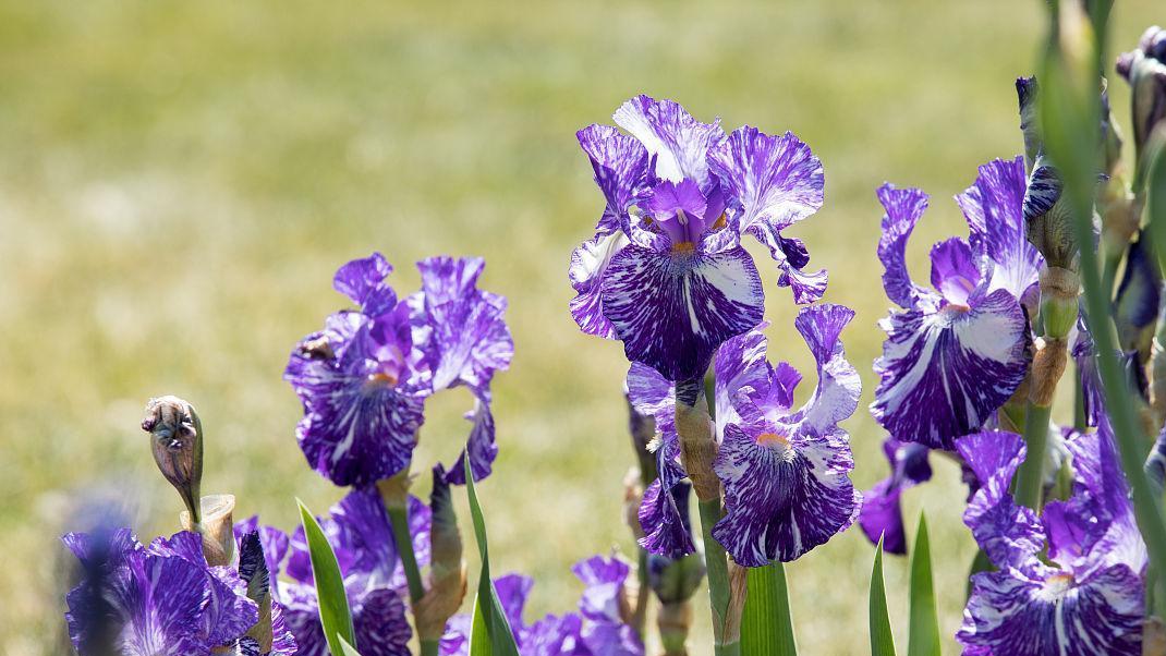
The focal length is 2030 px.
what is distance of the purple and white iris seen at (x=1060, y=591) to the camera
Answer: About 29.0 inches.
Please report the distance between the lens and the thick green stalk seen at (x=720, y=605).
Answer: About 29.6 inches.
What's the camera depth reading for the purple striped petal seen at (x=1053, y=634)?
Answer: About 28.5 inches.
